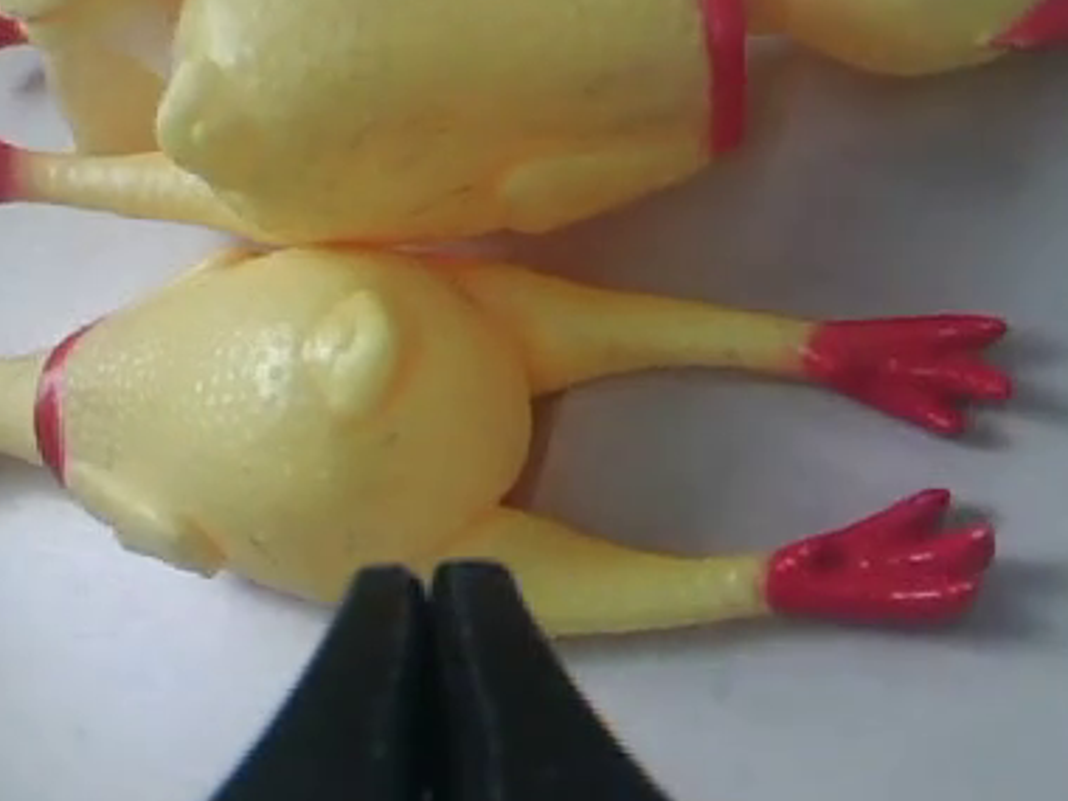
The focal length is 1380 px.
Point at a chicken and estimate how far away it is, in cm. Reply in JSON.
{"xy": [304, 417], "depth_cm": 28.4}
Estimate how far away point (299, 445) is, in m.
0.28
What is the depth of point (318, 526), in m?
0.28
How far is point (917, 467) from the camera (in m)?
0.29
